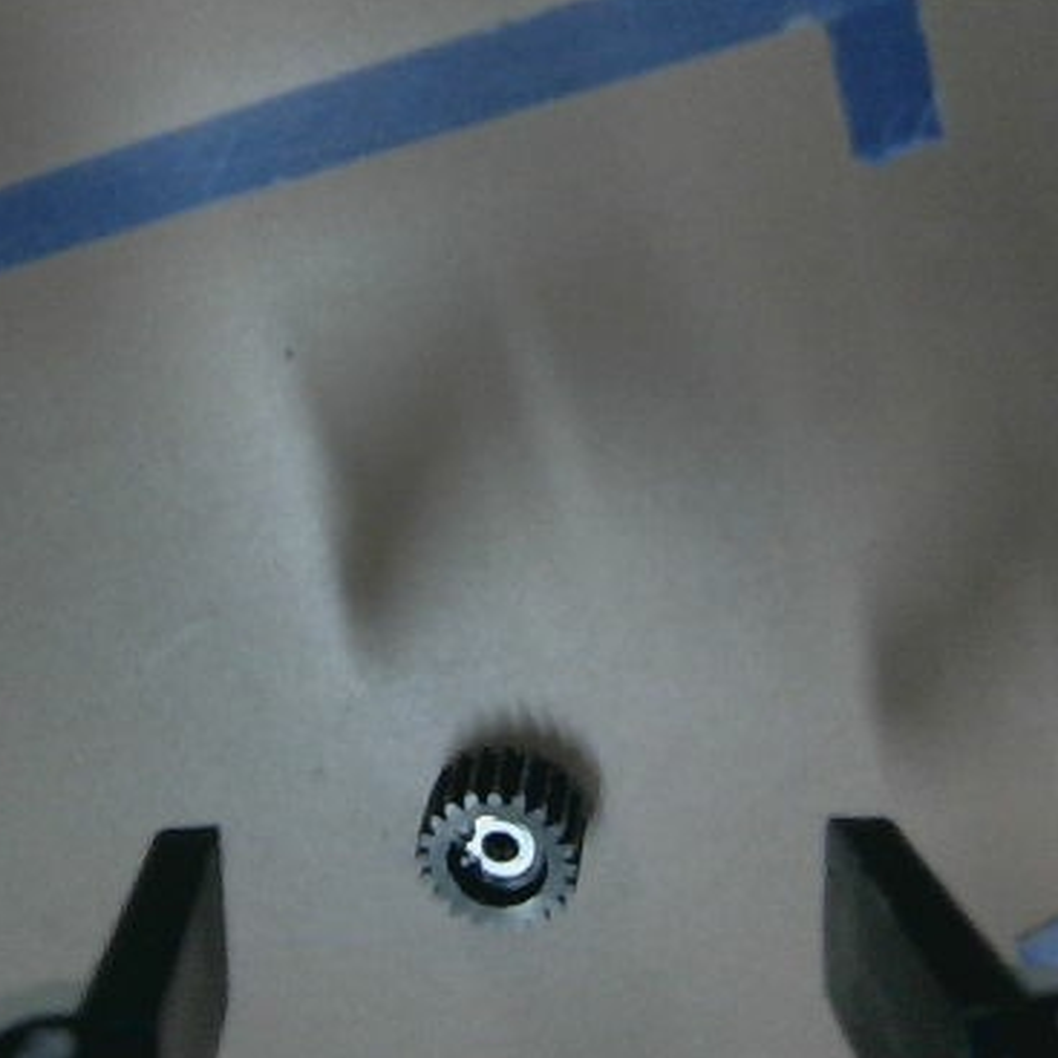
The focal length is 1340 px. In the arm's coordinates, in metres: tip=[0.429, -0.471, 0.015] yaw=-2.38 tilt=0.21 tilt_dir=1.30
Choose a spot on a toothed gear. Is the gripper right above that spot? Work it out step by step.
Toothed gear: at (508, 817)
Going straight down, the gripper lands at: (534, 805)
Error right in the image ≈ -0.004 m
Error up in the image ≈ -0.002 m
Image right, in the arm's axes = (cos(yaw), sin(yaw)) = (cos(-2.38), sin(-2.38)) = (-0.724, -0.690)
Image up, in the arm's axes = (-sin(yaw), cos(yaw)) = (0.690, -0.724)
Move = error right * image right + error up * image up = -0.004 * (-0.724, -0.690) + (-0.002) * (0.690, -0.724) = (0.002, 0.004) m
New position = tip + move = (0.429, -0.471) + (0.002, 0.004) = (0.431, -0.467) m
Distance to move = sqrt(0.002^2 + 0.004^2) = 0.004 m
Lined up (within 0.02 m)? 0.004 < 0.02, so yes
